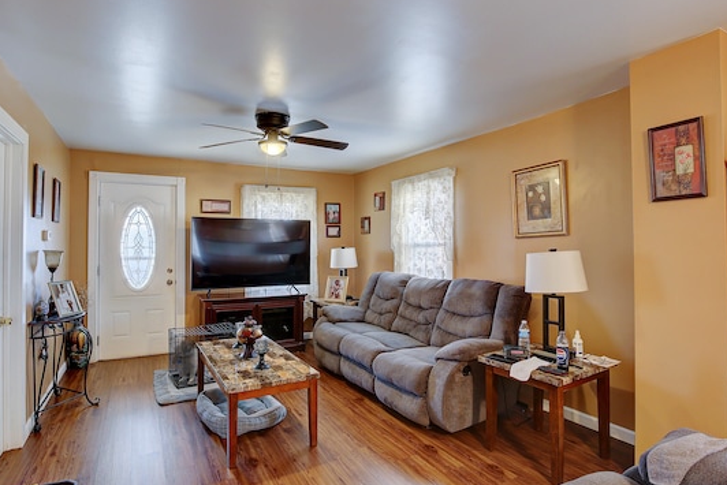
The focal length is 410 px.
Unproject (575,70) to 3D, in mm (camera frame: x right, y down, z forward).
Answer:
(1349, -1097, 2625)

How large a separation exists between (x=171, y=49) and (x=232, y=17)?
0.55m

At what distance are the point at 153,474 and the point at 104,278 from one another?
3.09 m

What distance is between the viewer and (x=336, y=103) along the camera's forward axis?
3.19m

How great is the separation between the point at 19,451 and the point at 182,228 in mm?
2932

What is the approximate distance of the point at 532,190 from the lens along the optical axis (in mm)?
3555

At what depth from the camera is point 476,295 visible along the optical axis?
3.59 metres

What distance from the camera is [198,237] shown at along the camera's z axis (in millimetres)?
4889

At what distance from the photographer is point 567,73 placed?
2663mm

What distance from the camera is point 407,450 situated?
2.79m

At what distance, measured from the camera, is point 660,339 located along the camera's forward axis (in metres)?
2.39

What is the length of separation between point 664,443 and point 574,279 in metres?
1.16

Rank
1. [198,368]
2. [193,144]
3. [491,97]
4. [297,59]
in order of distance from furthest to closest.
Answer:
[193,144] → [198,368] → [491,97] → [297,59]

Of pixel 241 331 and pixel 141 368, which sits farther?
pixel 141 368

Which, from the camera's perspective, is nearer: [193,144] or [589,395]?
[589,395]

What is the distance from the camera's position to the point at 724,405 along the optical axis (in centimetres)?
214

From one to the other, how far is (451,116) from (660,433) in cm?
265

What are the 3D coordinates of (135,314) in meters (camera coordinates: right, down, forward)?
(-2.80, 0.89, 4.88)

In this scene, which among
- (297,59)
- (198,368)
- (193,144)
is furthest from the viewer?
(193,144)

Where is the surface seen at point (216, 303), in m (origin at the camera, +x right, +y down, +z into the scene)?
(-1.79, 0.75, 4.87)

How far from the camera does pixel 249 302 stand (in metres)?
5.01

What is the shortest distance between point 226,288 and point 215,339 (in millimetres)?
1183
